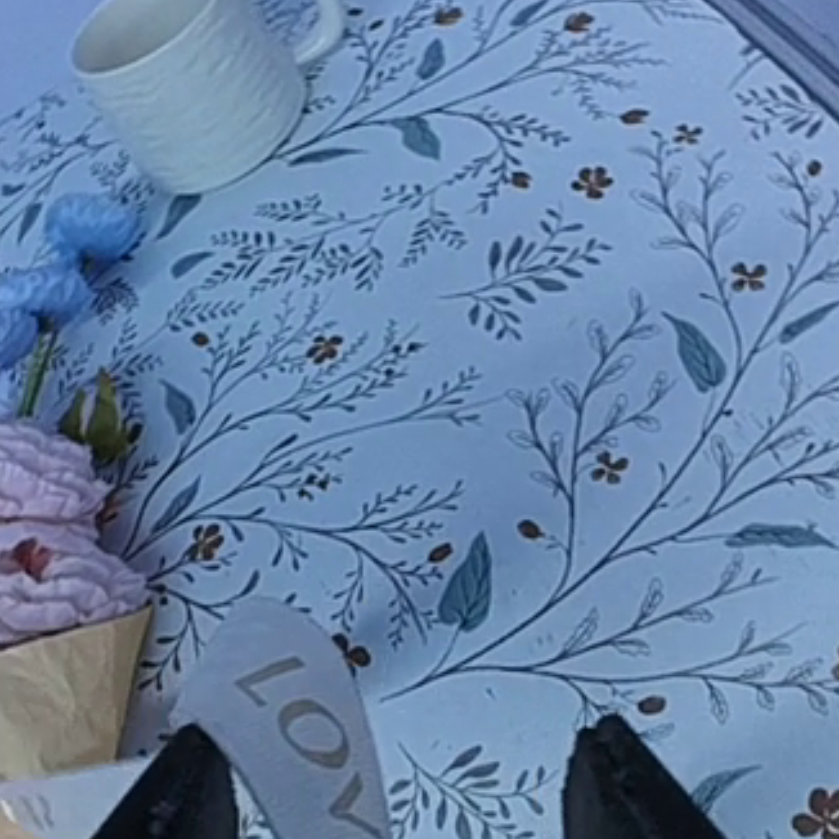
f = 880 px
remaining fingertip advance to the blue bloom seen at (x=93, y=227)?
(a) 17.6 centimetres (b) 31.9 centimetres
b
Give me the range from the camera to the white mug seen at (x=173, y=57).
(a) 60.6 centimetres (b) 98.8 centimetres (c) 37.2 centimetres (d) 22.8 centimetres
c
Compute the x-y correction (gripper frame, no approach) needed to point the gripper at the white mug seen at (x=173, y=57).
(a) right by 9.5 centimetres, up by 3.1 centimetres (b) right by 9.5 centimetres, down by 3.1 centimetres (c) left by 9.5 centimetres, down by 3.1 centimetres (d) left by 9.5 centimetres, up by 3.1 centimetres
d
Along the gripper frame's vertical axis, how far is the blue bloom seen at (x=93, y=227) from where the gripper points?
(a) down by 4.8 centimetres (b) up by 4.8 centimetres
a
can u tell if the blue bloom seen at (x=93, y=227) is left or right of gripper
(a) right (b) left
b
